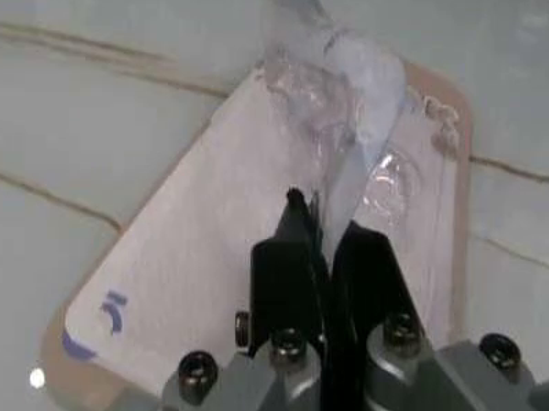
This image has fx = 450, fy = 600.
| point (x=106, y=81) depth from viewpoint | 18.6 centimetres |
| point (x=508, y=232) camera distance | 15.4 centimetres |
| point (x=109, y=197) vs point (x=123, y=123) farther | point (x=123, y=123) |
